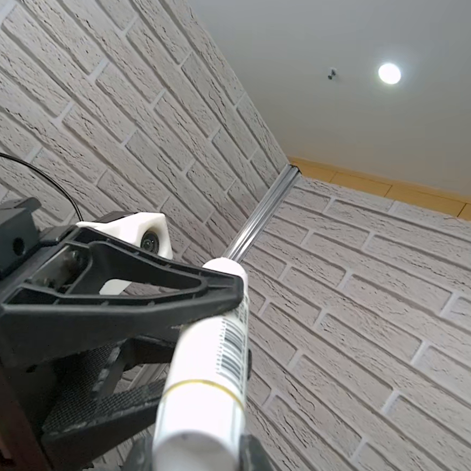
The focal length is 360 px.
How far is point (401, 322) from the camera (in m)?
0.66
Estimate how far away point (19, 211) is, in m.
0.14
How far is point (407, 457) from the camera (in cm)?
56.3
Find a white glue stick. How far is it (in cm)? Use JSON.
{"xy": [202, 411], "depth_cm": 9.0}
